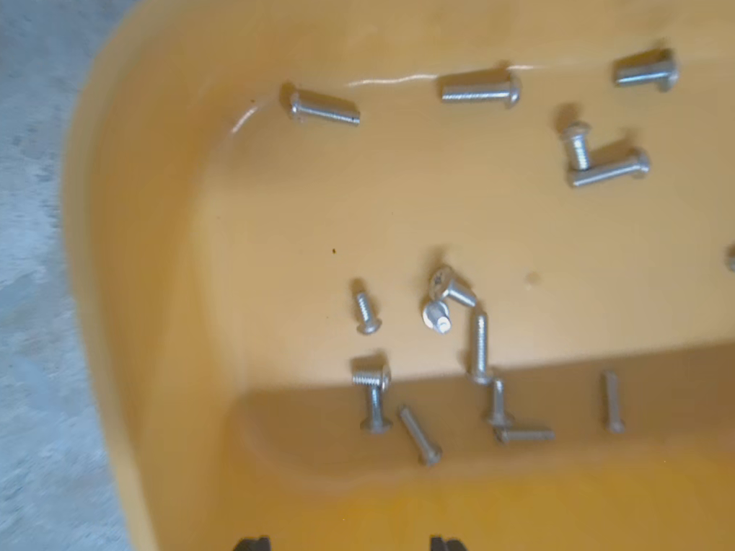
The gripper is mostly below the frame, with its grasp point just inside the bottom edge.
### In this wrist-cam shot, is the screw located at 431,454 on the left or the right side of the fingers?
right

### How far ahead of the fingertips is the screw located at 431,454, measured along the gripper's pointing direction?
about 68 mm

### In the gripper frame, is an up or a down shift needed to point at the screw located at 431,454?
down

